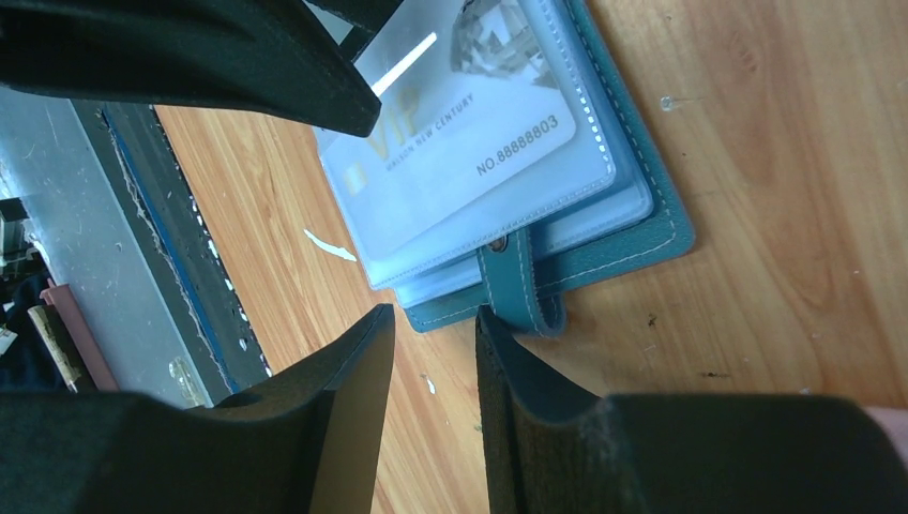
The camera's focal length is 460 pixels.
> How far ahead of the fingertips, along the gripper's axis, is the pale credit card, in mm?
17 millimeters
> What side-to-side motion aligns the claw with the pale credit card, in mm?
right 13 millimeters
